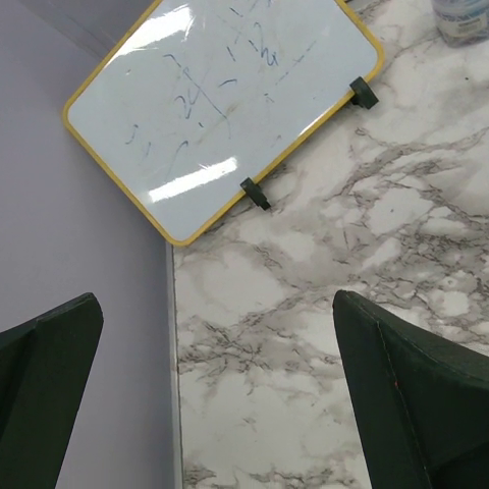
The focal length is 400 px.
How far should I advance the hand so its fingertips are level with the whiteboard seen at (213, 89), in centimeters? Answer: 31.8 centimeters
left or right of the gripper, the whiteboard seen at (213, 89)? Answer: left
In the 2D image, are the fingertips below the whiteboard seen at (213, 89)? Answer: yes
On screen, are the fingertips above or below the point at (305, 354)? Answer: above
